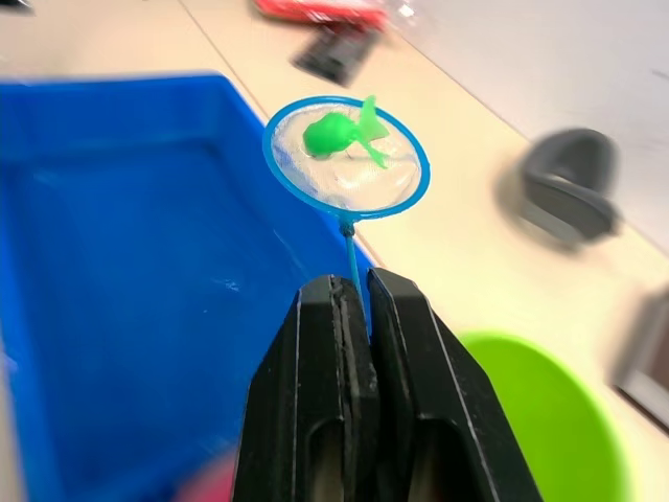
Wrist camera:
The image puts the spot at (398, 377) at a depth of 0.06 m.
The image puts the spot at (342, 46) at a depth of 0.61 m.
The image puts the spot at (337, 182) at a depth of 0.17 m.
